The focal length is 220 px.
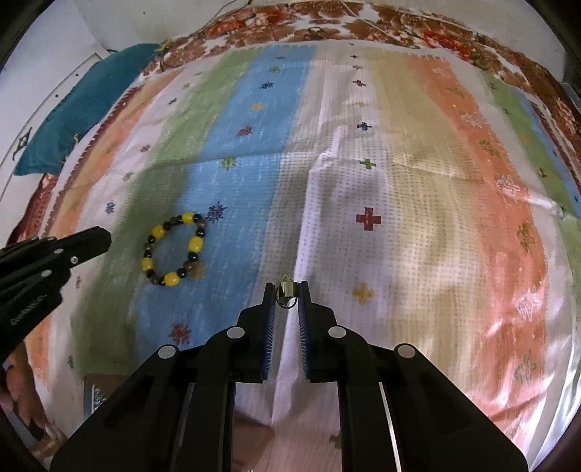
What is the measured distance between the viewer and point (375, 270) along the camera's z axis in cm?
15.7

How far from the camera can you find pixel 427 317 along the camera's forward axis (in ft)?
0.447

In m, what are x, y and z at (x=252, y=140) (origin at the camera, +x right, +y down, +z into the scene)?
(-0.043, -0.112, 0.238)

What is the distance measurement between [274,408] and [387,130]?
284mm

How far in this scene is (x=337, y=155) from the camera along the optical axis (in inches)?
7.98

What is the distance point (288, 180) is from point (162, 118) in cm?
29.9

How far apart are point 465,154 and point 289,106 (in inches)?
8.96

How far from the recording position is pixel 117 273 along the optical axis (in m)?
0.196

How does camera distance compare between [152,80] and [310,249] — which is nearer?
[310,249]

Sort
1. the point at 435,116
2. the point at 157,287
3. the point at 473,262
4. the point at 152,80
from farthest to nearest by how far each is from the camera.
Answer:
1. the point at 152,80
2. the point at 435,116
3. the point at 157,287
4. the point at 473,262

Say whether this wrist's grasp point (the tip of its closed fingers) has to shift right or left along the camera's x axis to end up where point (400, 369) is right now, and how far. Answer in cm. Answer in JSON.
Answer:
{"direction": "right", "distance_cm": 3.5}

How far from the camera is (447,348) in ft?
0.403

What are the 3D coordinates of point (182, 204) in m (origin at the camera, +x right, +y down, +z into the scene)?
(-0.117, -0.036, 0.220)

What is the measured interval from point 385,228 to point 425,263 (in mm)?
44

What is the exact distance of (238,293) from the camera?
0.555 ft

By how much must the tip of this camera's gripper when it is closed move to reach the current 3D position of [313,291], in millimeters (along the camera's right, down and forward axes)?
(16, 3, 29)

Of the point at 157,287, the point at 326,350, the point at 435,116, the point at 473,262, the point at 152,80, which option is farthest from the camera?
the point at 152,80

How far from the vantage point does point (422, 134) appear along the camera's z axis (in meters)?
0.203

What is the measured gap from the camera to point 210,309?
0.168 metres

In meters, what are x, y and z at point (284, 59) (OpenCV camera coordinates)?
(-0.011, -0.344, 0.331)

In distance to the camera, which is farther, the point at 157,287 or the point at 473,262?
the point at 157,287

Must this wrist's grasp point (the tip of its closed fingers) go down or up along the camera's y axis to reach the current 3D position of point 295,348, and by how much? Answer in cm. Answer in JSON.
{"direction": "down", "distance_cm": 4.2}

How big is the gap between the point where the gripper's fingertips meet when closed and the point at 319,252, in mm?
52

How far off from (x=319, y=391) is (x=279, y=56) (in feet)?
1.699

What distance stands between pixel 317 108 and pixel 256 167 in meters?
0.118

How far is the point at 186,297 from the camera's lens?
0.176 meters
